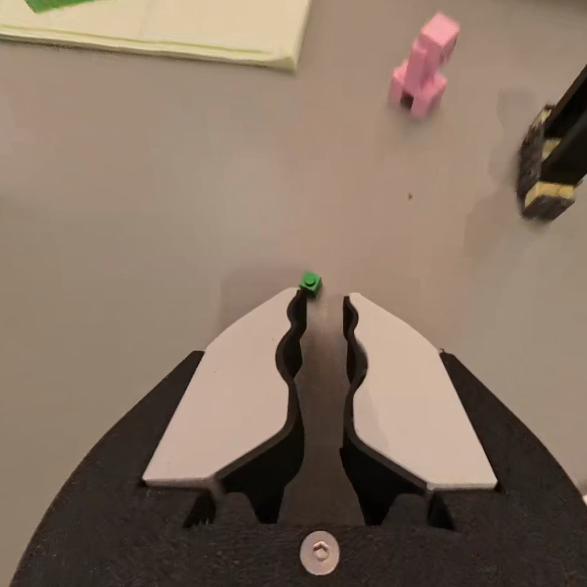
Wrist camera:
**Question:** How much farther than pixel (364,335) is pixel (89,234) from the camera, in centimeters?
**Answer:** 9.2

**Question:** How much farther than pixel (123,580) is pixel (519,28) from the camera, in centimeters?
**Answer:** 14.7

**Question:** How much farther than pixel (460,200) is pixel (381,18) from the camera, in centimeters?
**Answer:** 3.9

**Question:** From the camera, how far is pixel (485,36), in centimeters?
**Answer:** 19.4

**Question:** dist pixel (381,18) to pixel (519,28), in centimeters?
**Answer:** 7.8

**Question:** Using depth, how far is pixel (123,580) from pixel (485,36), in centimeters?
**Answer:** 27.1

